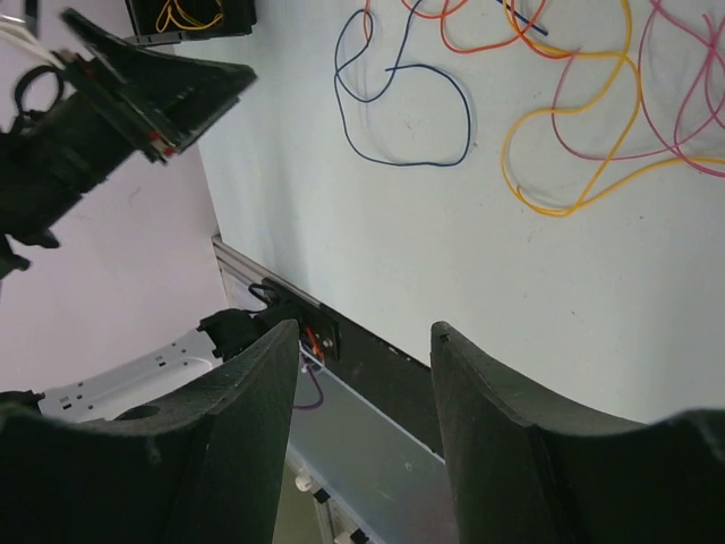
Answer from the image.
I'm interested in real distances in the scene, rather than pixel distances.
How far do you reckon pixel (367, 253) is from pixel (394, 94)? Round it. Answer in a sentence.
In the real scene, pixel (367, 253) and pixel (394, 94) are separated by 18 cm, point to point.
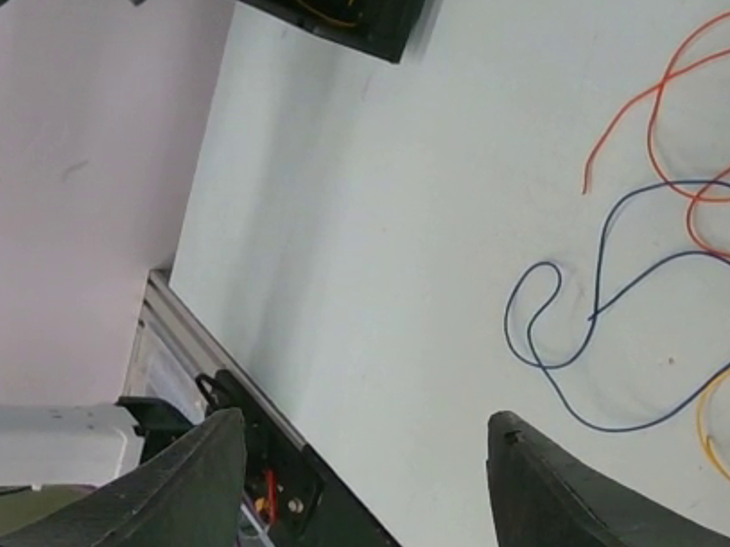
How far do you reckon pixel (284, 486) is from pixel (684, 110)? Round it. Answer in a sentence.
In the real scene, pixel (284, 486) and pixel (684, 110) are separated by 47 cm, point to point.
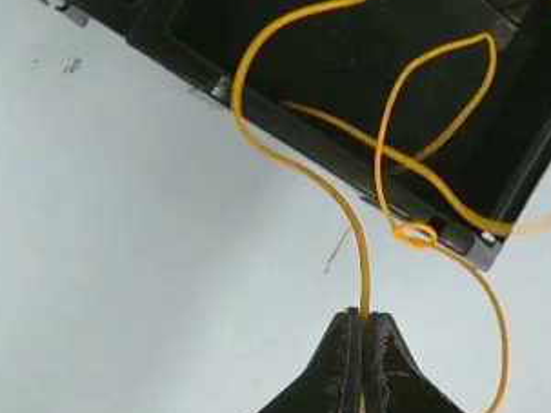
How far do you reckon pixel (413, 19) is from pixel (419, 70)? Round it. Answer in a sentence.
In the real scene, pixel (413, 19) and pixel (419, 70) are separated by 2 cm, point to point.
